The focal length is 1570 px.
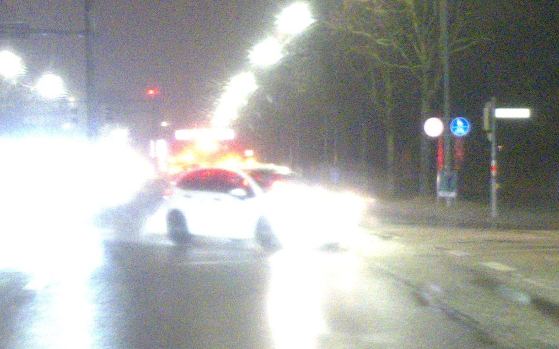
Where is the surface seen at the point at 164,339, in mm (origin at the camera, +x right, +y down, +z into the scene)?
(-1021, 1457, 13919)

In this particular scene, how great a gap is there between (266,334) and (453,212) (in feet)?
128

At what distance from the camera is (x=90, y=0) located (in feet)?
138

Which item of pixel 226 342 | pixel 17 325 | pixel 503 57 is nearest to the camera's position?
pixel 226 342

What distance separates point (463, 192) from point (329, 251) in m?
25.7

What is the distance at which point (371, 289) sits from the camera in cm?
1907

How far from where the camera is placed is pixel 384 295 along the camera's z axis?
1812 cm

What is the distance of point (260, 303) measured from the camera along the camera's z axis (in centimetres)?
1727

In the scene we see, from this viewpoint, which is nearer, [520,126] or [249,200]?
[249,200]

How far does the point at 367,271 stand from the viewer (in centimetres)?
2209

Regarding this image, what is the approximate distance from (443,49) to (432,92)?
223 inches

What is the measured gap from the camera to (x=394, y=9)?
182ft

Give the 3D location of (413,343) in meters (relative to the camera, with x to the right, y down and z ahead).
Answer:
(1.17, 1.47, 13.71)

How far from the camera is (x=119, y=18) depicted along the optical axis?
41798 millimetres

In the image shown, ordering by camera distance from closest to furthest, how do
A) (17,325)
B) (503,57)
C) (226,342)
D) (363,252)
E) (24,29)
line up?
(226,342)
(17,325)
(363,252)
(24,29)
(503,57)

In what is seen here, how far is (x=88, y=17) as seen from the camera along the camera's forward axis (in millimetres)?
41983

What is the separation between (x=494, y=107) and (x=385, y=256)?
28.5 metres

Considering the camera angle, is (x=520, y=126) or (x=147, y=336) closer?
(x=147, y=336)

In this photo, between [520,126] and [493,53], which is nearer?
[520,126]

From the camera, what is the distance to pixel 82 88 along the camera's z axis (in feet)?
137

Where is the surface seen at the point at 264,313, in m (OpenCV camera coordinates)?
(-0.16, 1.42, 16.03)

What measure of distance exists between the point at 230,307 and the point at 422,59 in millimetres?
41608

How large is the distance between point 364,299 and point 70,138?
2493 centimetres
